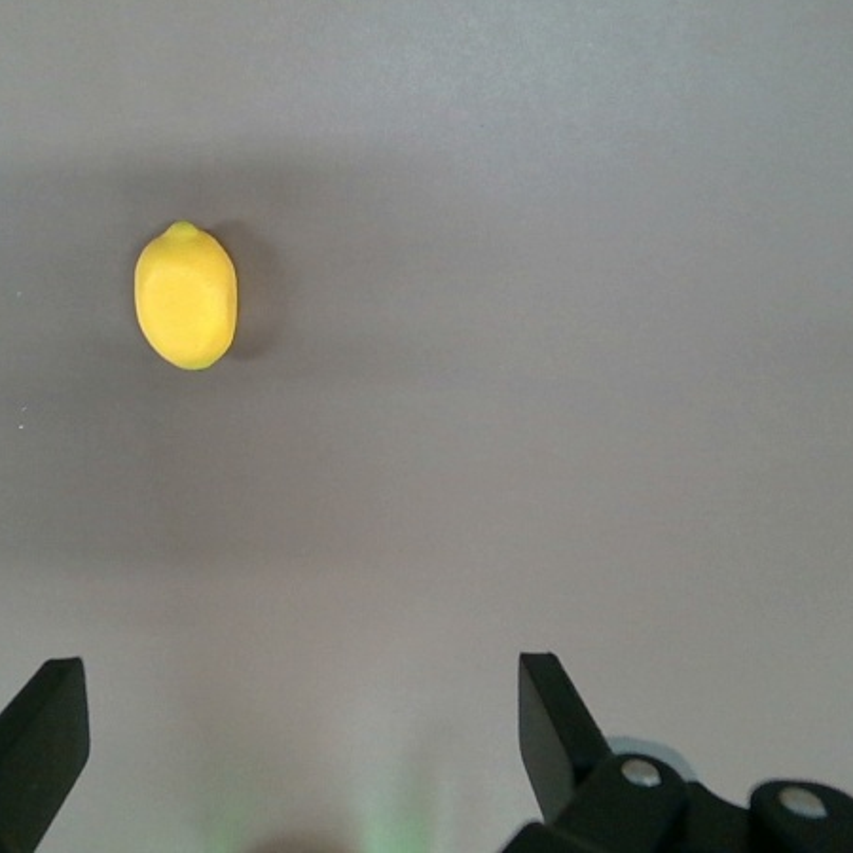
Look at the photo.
Measured across, the lemon comes to 61mm.
Along its longest axis, the lemon measures 90mm.
The lemon lies at roughly 440mm from the camera.
